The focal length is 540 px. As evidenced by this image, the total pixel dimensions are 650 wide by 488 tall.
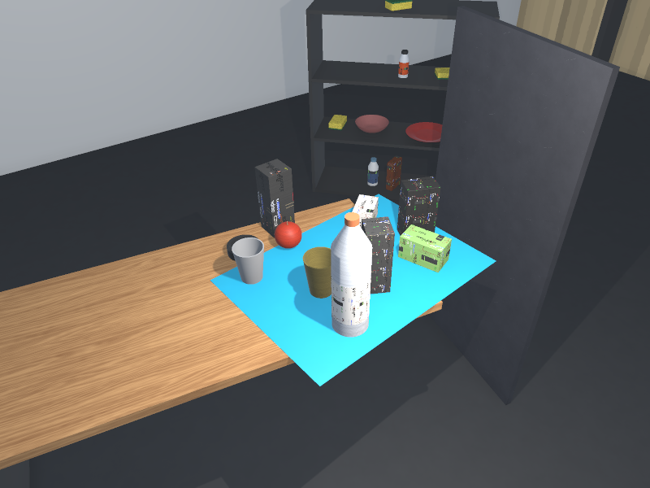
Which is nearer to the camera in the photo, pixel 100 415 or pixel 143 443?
pixel 100 415

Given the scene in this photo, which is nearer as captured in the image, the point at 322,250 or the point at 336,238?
the point at 336,238

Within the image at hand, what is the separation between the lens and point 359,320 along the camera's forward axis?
121.4 cm

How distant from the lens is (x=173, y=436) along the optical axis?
174.1 cm

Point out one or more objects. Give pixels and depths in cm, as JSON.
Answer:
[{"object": "box", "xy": [275, 194], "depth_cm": 146.7}, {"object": "cup", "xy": [249, 264], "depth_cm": 134.0}]

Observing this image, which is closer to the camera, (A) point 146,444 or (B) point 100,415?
(B) point 100,415

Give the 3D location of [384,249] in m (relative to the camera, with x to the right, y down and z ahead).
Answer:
(0.142, 0.013, 1.270)

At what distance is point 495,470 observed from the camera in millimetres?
1631

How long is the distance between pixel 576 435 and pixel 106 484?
1.474 metres

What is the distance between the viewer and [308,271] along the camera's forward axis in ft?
4.245

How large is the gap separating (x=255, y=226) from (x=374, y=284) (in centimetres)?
44.6

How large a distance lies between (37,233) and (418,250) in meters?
2.054

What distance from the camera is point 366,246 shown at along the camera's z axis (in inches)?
43.73

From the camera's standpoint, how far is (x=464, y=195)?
1.706 meters

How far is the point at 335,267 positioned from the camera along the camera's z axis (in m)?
1.133

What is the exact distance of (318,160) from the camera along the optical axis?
288.5cm

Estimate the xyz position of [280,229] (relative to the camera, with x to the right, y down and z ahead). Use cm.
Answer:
(-12.1, -3.9, 146.9)

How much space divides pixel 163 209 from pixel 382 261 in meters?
1.790
